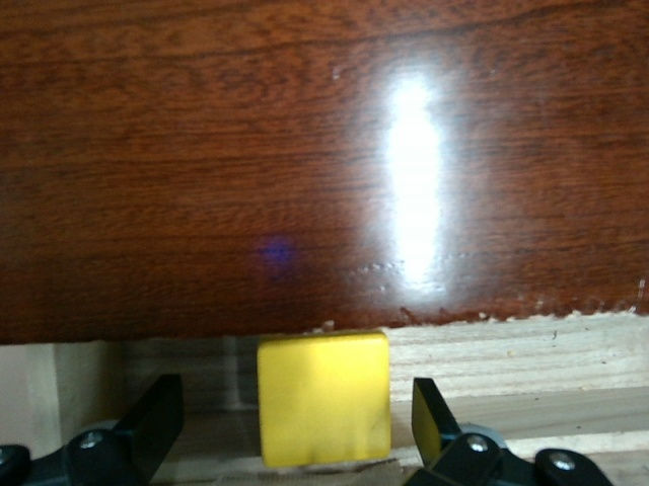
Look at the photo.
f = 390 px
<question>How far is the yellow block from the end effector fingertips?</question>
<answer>approx 17mm</answer>
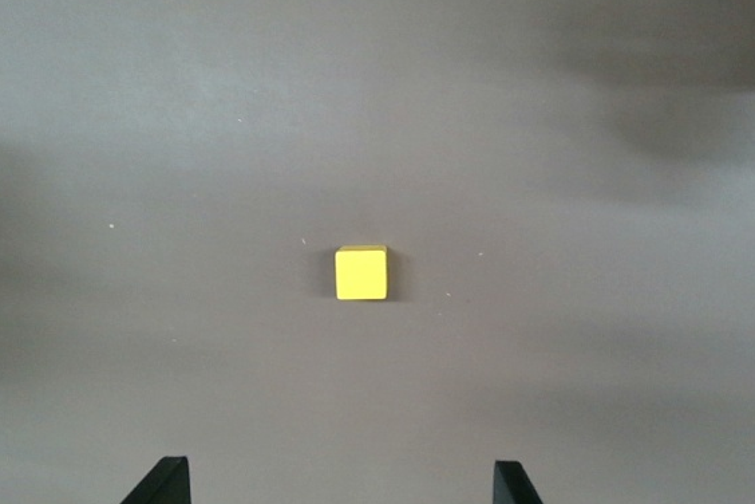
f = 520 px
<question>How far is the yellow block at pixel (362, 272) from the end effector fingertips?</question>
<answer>approx 361mm</answer>
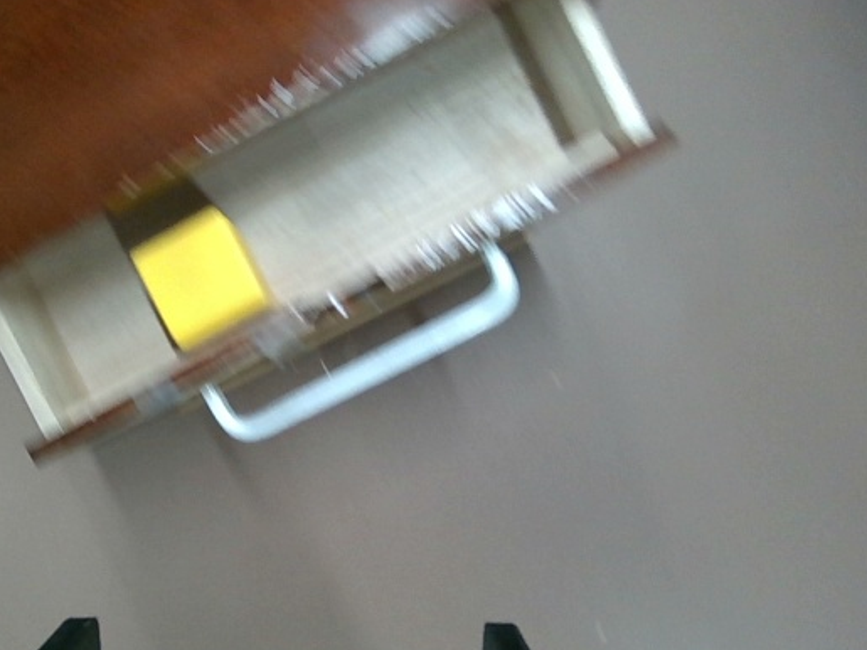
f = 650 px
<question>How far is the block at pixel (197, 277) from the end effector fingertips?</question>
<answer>approx 205mm</answer>
